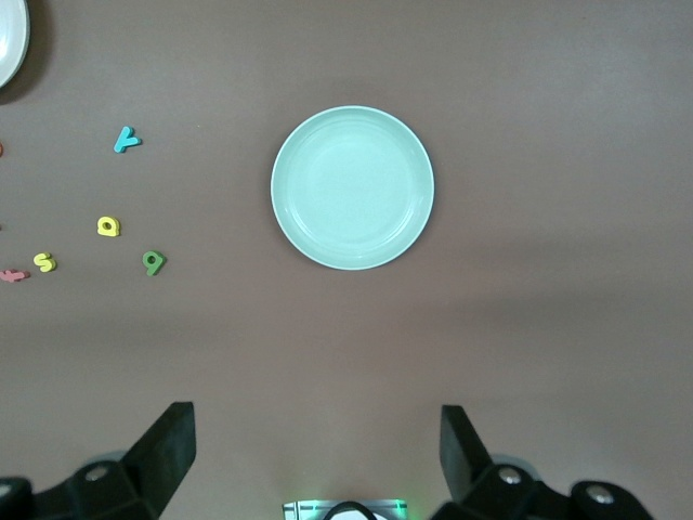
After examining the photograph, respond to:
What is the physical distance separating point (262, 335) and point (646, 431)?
1.938 ft

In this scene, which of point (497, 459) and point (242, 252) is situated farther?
point (497, 459)

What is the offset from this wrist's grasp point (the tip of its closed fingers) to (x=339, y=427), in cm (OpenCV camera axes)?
(-0.4, 19.0, 46.5)

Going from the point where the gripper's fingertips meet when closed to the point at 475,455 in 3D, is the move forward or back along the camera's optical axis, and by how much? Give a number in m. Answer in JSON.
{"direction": "back", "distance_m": 0.049}

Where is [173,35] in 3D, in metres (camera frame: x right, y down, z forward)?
(-0.207, -0.268, 0.491)

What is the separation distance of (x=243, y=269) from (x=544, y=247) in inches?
15.83

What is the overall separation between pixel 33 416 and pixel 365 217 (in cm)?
58.6

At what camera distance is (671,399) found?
609mm

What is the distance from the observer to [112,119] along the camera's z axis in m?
0.516

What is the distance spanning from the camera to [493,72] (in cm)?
49.8

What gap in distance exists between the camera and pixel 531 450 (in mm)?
635

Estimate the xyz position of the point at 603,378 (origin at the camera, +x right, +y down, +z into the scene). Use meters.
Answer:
(0.369, 0.169, 0.602)

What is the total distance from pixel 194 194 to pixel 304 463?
1.422 feet

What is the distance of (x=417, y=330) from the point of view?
0.585 metres

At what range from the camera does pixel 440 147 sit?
1.709 ft

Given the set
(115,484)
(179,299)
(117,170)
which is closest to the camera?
(115,484)

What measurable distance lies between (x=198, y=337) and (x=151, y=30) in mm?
394

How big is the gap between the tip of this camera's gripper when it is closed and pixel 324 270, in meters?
0.404

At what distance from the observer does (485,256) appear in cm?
55.6

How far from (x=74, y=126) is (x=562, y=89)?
1.978ft

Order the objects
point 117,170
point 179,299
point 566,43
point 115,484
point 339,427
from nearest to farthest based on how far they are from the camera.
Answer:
1. point 115,484
2. point 566,43
3. point 117,170
4. point 179,299
5. point 339,427

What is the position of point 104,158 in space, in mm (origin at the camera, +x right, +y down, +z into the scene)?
(-311, -131, 529)

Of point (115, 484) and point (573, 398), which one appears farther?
point (573, 398)

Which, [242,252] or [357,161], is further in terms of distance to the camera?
[242,252]

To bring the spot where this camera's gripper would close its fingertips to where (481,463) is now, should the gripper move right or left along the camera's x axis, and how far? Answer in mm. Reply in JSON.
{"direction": "right", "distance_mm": 47}

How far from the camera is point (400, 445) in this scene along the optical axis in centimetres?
63.6

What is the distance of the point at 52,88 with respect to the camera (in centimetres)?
50.7
